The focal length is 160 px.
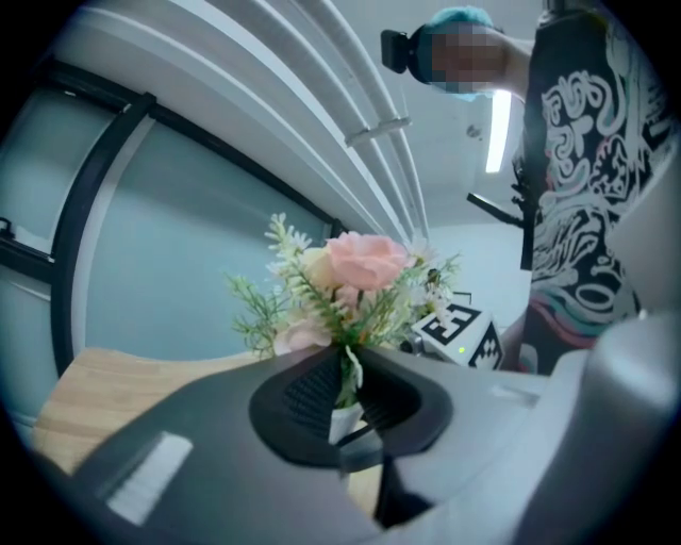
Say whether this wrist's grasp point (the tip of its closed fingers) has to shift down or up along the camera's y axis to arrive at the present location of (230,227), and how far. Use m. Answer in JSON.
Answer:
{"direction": "up", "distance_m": 0.316}

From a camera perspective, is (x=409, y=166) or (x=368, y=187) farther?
(x=368, y=187)

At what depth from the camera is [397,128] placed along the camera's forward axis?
71.8 centimetres

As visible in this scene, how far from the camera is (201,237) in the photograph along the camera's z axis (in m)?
0.743

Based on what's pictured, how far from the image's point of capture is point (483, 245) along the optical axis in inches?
85.15

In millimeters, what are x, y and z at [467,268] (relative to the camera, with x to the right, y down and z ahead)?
(2108, 1, 2292)

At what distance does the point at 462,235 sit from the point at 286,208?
9.479 ft

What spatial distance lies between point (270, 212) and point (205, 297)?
0.737 m

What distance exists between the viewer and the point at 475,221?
7.610 ft

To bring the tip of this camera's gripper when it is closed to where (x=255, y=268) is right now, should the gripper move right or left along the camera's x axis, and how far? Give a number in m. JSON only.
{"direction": "left", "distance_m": 0.599}

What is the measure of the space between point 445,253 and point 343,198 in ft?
7.802

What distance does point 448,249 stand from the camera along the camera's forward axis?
2612mm

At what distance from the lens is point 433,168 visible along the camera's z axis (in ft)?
7.231

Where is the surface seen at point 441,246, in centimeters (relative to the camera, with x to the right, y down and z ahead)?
(187.4, -42.0, 273.7)

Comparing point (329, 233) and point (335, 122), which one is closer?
point (335, 122)

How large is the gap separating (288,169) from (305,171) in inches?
4.39

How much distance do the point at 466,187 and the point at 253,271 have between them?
345.2 centimetres

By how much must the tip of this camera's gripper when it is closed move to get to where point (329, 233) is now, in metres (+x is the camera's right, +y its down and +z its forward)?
(-0.130, -0.413, 1.510)

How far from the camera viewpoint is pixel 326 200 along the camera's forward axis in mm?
1261

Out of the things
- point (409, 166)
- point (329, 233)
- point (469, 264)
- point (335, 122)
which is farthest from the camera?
point (469, 264)

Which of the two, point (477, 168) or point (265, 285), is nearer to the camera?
point (265, 285)

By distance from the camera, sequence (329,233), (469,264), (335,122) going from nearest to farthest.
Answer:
1. (335,122)
2. (329,233)
3. (469,264)

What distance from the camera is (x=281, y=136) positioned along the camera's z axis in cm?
68.1

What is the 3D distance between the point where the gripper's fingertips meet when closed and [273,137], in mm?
1010

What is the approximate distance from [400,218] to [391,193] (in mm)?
581

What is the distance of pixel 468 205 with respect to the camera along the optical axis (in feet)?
8.148

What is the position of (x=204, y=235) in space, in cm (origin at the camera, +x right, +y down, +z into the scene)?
(-78.6, -19.0, 75.8)
